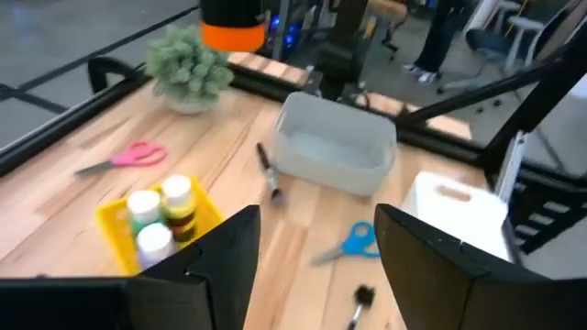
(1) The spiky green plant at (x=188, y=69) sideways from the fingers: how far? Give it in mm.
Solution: left by 181
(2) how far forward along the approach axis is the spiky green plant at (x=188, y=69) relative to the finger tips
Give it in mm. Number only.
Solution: 396
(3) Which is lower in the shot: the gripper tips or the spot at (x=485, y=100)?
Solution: the gripper tips
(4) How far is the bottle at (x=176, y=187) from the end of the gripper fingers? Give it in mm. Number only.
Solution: 235
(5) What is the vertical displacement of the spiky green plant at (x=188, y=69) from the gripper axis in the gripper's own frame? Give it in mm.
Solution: up by 43
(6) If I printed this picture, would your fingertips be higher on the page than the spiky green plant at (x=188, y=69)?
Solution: no
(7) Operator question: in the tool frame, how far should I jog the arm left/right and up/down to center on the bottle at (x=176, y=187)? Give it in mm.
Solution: left by 133 / down by 67
